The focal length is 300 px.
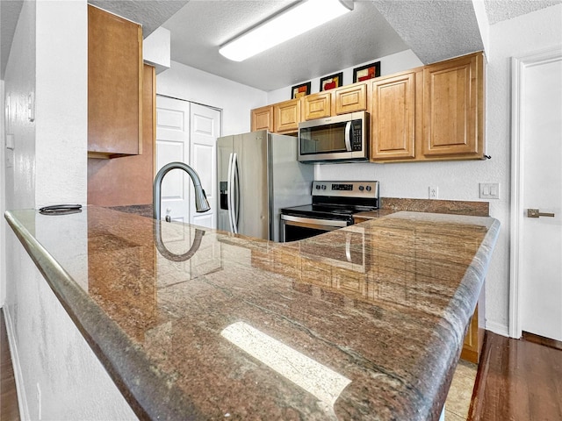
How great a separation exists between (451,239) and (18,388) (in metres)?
2.43

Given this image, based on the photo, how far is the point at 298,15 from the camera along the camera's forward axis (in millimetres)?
2121

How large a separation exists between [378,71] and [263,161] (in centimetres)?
149

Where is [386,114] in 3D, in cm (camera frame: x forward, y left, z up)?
(264, -94, 85)

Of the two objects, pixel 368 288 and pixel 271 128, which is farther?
pixel 271 128

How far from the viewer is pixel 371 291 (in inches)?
17.3

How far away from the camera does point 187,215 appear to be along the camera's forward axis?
331 centimetres

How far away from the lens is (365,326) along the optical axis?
1.08 ft

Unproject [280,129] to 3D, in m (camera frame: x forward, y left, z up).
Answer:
(3.52, 0.01, 0.96)

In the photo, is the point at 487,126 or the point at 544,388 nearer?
the point at 544,388

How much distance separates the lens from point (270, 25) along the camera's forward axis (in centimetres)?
228

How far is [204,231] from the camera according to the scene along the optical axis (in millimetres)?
933

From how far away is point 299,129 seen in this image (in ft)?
10.6

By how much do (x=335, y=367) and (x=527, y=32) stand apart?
9.92 ft

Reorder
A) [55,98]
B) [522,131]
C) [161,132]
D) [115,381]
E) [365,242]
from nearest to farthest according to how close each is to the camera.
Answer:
[115,381] → [365,242] → [55,98] → [522,131] → [161,132]

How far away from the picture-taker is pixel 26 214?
130 centimetres

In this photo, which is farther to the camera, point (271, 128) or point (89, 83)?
point (271, 128)

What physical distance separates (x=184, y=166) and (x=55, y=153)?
0.75 metres

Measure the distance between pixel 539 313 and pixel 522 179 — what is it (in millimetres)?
1020

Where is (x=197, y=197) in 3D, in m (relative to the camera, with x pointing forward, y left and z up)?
(1.19, 0.34, 0.05)

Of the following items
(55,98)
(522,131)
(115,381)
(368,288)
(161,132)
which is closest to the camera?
(115,381)

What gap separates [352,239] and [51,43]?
1.71 m
